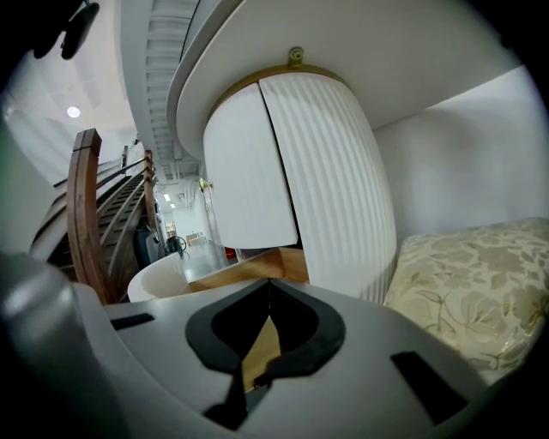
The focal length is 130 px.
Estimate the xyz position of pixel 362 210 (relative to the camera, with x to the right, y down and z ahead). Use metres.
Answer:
(0.103, -0.006, 0.135)

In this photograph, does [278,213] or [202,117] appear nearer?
[278,213]

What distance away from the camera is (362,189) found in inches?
5.32

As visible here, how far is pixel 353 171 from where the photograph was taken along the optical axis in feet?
0.438

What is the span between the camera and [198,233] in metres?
3.392

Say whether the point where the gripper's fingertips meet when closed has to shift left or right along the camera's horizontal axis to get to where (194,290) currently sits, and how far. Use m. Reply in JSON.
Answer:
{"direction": "left", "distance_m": 0.175}

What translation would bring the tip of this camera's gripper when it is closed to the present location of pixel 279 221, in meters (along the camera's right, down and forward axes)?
(0.012, -0.047, 0.034)

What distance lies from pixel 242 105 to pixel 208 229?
150.06 inches

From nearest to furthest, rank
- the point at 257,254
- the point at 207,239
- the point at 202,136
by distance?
the point at 202,136 → the point at 257,254 → the point at 207,239

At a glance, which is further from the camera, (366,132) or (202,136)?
(202,136)

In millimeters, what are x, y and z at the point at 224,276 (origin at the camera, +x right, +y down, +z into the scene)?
(-124, 151, 294)

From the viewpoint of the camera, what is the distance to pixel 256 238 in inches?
6.07

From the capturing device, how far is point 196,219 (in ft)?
11.204

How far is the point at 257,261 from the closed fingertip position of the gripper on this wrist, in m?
0.255

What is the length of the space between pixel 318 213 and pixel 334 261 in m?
0.057

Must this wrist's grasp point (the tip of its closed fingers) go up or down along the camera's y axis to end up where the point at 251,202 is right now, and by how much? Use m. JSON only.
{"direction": "up", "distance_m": 0.069}

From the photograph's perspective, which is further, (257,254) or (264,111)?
(257,254)

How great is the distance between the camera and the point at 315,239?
0.443 ft

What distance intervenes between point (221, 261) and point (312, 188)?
1.913 metres

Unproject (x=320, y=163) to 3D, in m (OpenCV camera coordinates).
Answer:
(0.050, -0.057, 0.131)

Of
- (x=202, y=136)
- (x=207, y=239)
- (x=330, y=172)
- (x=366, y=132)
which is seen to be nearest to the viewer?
(x=330, y=172)

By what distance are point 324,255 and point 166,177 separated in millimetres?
4584

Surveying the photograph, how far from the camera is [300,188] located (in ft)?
0.439

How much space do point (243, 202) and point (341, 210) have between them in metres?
0.116

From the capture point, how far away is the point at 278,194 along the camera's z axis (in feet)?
0.454

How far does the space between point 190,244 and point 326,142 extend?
13.009 feet

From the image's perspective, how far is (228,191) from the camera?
0.171 meters
